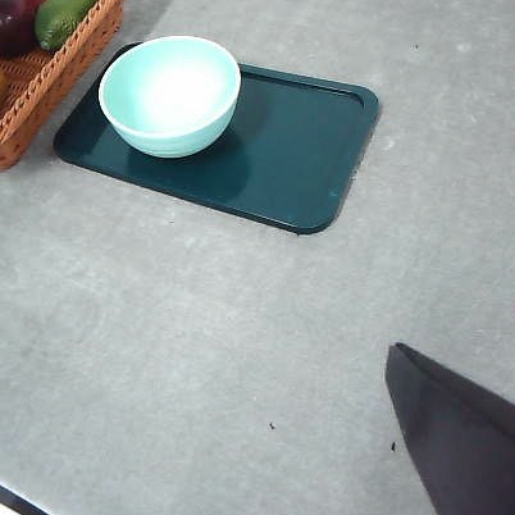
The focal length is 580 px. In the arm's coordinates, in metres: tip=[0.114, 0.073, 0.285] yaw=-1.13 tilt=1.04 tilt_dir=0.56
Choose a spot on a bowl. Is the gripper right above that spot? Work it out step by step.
Bowl: at (171, 96)
Going straight down, the gripper lands: below the image
Offset right in the image ≈ -0.050 m
Offset up in the image ≈ 0.363 m
Image right, in the arm's axes = (cos(yaw), sin(yaw)) = (cos(-1.13), sin(-1.13)) = (0.427, -0.904)
Image up, in the arm's axes = (-sin(yaw), cos(yaw)) = (0.904, 0.427)
Move = offset right * image right + offset up * image up = -0.050 * (0.427, -0.904) + 0.363 * (0.904, 0.427) = (0.307, 0.200) m
Target = tip + move = (0.114, 0.073) + (0.307, 0.200) = (0.421, 0.273) m
Distance to move = sqrt(0.307^2 + 0.200^2) = 0.366 m
Lined up (within 0.02 m)? 0.366 >= 0.02, so no
